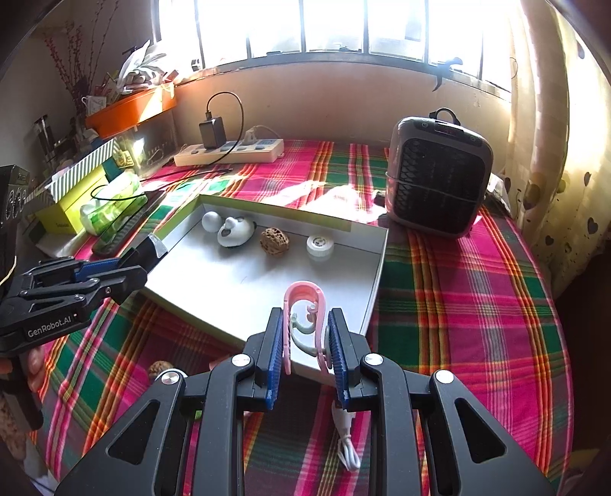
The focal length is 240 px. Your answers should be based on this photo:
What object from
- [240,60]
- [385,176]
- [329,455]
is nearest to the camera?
[329,455]

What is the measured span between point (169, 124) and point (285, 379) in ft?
2.253

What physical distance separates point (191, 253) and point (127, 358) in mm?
142

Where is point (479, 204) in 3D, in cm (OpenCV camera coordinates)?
(19.1, -5.6, 19.9)

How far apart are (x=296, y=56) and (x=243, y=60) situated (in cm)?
13.5

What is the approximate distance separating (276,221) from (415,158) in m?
0.167

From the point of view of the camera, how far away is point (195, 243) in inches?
10.48

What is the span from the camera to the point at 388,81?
0.383 metres

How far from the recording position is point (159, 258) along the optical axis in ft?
0.567

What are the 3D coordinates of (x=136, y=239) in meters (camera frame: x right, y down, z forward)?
(-0.251, -0.024, 0.286)

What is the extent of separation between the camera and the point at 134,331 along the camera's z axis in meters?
0.184

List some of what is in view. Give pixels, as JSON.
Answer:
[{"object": "pink curved plastic clip", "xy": [306, 301]}]

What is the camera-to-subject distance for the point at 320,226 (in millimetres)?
243

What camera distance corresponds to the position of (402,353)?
0.543 ft

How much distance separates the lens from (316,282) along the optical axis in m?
0.219

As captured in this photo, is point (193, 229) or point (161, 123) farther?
point (161, 123)

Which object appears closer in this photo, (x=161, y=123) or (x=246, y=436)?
(x=246, y=436)

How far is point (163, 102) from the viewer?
0.423 m
